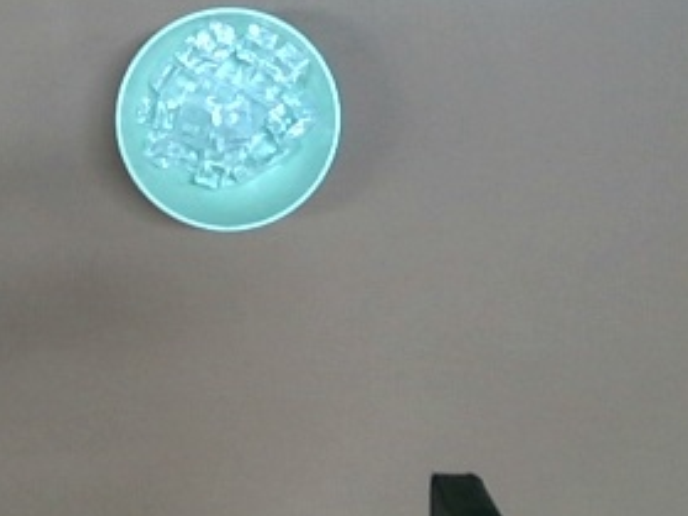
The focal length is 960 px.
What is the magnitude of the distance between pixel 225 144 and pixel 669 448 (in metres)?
0.381

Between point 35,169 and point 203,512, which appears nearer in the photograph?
point 35,169

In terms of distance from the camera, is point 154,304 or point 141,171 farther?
point 154,304

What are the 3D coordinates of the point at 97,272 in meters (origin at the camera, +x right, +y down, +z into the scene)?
(-0.165, 0.010, 0.630)

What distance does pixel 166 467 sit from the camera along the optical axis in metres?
0.674

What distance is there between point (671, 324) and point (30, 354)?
43.8 cm

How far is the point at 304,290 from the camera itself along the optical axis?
0.652 meters

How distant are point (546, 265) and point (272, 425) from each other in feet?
0.708

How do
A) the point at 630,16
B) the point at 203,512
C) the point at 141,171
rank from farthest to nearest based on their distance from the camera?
the point at 203,512 > the point at 630,16 > the point at 141,171

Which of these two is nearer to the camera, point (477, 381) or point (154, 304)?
point (154, 304)

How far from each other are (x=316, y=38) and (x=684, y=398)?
358 mm

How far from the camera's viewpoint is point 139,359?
0.650 m

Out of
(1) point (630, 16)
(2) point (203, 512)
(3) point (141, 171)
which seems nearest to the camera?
(3) point (141, 171)

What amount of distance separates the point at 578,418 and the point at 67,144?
0.398m

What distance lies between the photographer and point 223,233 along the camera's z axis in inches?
24.96

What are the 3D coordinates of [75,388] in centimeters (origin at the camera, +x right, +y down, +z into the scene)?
(-18.4, 8.9, 65.0)

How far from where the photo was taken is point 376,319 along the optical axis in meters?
0.665

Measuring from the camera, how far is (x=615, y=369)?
69.7cm

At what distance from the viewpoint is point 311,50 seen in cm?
56.7

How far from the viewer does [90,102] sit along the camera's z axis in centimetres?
59.9

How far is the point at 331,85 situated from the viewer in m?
0.572

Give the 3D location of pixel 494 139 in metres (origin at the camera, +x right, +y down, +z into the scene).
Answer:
(0.097, -0.079, 0.642)

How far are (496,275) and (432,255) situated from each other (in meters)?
0.046
